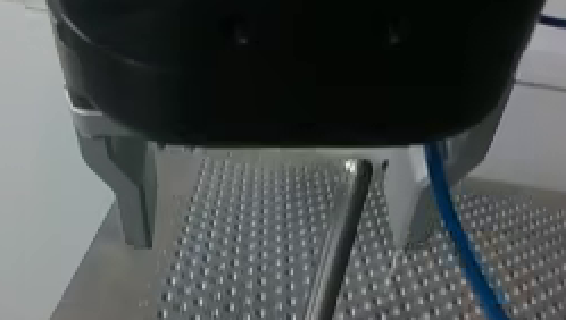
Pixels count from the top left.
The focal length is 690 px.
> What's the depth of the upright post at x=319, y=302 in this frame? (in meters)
About 0.272 m from the camera.
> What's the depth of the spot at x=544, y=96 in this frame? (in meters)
About 1.197 m from the camera.
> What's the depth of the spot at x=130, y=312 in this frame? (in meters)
About 0.404 m from the camera.
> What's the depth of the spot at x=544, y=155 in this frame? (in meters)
About 1.235 m from the camera.
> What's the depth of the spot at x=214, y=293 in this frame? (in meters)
About 0.444 m from the camera.
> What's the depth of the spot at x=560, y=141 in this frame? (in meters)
About 1.226 m from the camera.
